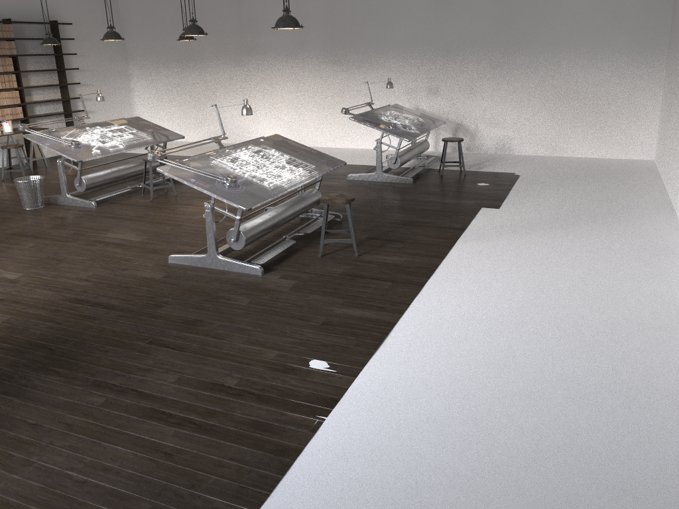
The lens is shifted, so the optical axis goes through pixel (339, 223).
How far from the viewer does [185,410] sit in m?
3.12

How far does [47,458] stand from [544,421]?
242cm

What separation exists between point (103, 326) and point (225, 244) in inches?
72.5

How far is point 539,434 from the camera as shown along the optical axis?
2847 mm

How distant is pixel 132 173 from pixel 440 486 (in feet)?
22.3

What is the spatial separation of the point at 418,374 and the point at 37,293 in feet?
10.5

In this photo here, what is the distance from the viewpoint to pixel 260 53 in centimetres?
1145

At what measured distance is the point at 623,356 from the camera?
3521 mm

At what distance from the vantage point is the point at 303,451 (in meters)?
2.78

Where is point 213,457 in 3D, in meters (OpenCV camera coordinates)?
(-0.59, 1.10, 2.75)

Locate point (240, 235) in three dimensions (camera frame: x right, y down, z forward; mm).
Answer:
(-854, 101, 5056)

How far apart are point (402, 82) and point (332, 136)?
5.66 ft

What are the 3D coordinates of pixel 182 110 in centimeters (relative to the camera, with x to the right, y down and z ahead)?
(-335, -243, 1255)

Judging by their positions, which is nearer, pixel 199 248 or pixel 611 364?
pixel 611 364

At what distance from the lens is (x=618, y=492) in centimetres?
247

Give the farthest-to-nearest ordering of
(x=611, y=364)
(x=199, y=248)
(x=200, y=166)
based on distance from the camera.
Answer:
(x=199, y=248), (x=200, y=166), (x=611, y=364)

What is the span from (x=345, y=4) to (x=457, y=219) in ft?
18.9

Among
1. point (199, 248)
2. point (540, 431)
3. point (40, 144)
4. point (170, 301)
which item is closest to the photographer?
point (540, 431)

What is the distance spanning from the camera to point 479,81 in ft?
32.7

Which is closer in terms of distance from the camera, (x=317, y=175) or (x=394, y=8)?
(x=317, y=175)

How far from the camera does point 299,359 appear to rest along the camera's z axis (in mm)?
3606

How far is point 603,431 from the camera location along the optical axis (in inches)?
112

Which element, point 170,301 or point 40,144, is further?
point 40,144
